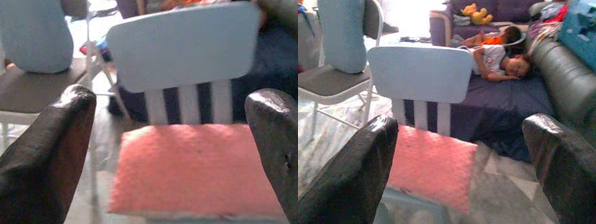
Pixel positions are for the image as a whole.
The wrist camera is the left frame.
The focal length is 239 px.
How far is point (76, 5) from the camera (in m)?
0.82
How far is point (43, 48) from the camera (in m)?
0.83
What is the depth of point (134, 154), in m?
0.58
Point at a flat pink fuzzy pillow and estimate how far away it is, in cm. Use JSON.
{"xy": [193, 165], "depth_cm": 52.9}
